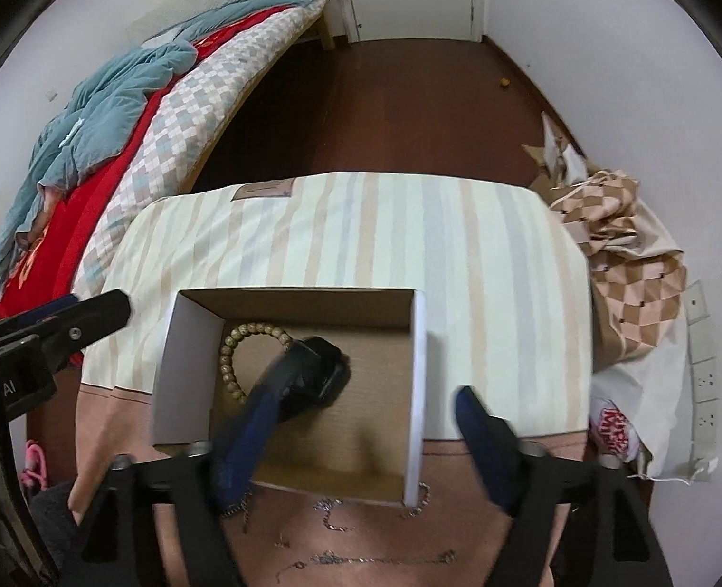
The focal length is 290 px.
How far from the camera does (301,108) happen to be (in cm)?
114.6

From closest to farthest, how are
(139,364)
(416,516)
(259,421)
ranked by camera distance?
1. (259,421)
2. (416,516)
3. (139,364)

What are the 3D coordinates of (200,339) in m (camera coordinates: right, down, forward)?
(-0.132, 0.036, 0.214)

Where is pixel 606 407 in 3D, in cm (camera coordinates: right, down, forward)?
(50.4, 22.3, 40.7)

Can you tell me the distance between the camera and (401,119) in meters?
1.017

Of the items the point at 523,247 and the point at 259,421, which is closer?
the point at 259,421

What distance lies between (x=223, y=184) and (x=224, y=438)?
1150 millimetres

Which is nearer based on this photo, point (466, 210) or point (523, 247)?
point (523, 247)

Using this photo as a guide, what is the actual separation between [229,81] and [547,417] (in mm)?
848

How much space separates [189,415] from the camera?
7.51 inches

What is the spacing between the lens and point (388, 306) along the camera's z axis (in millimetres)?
188

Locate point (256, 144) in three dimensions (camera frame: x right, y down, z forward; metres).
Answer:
(-0.442, -0.639, 1.074)

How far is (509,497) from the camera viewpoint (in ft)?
0.185

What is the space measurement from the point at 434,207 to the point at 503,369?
0.519 ft

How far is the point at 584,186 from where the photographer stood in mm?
473

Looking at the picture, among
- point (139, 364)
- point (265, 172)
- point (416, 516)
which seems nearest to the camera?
point (416, 516)

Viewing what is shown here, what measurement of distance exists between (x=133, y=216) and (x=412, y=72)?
4.790ft

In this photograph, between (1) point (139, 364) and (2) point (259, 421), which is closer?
(2) point (259, 421)

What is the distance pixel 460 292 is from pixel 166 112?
68.1 centimetres

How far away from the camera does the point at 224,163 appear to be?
105.3cm

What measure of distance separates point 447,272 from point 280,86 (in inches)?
64.43

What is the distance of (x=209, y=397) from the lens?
21.9cm

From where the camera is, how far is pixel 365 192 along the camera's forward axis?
0.928 ft
